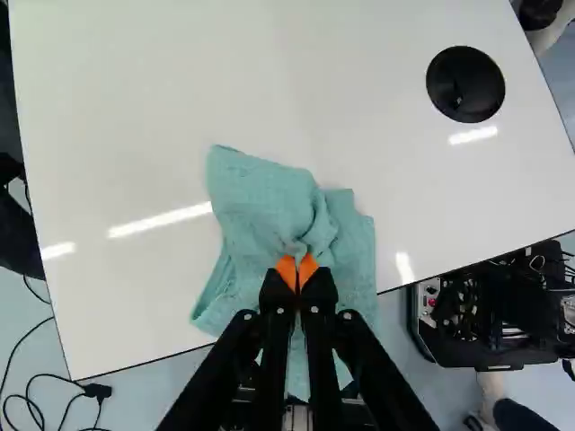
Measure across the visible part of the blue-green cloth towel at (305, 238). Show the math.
Physical size ≈ 14.7 cm
Opposite edges: (223, 240), (374, 237)
Size in the image = √((374 - 223)² + (240 - 237)²) = 151 px
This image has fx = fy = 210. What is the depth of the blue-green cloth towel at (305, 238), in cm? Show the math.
Depth = focal length · physical size / size in the image = 210 · 14.7 / 151 = 20.4 cm
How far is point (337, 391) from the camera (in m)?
0.09
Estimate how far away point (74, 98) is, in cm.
23.0
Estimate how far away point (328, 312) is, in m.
0.13
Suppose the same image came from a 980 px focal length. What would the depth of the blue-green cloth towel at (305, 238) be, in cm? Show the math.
Depth = focal length · physical size / size in the image = 980 · 14.7 / 151 = 95.4 cm
